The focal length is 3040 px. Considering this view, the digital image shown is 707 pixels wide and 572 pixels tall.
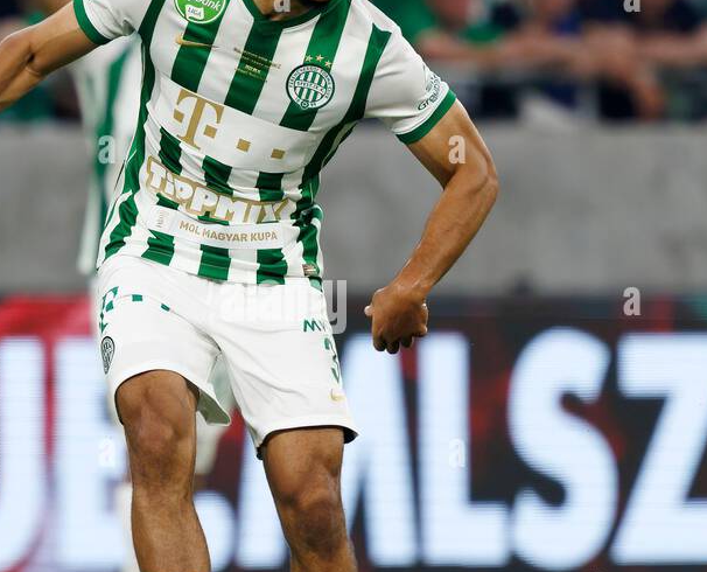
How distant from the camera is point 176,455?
7.84m

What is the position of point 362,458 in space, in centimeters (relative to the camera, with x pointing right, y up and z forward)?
(4, -86, 1515)

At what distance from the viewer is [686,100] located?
17.3 metres

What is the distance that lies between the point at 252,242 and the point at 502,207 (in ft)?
29.0

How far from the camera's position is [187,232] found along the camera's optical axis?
812 cm

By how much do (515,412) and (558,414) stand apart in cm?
22

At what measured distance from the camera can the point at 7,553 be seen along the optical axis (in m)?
14.9

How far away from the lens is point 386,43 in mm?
8061

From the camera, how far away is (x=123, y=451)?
48.2 feet

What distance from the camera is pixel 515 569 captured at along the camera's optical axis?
1536 cm

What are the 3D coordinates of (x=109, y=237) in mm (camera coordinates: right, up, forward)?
(-671, 133, 8328)

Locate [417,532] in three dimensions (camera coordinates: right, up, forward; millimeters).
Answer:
(321, -1245, 15322)

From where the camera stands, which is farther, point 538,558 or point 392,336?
point 538,558

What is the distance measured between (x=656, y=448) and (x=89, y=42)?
790 centimetres

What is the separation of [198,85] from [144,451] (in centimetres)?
99

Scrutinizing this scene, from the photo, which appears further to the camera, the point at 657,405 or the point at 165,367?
the point at 657,405

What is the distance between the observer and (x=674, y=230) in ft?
56.9

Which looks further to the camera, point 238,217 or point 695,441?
point 695,441

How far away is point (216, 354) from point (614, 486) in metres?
7.55

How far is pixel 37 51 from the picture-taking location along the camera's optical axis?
808cm

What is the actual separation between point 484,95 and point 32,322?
10.9ft
